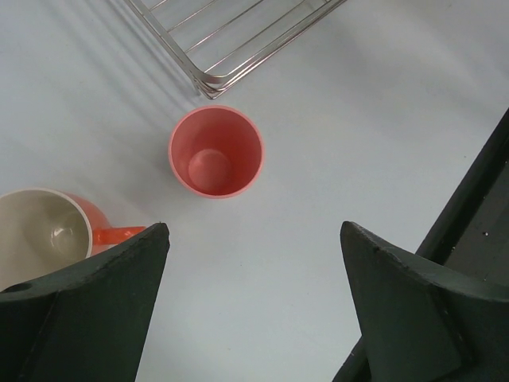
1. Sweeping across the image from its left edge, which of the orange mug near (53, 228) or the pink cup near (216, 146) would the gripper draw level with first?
the orange mug
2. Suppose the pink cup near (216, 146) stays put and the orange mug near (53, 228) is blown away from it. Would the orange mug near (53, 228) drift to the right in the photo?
no
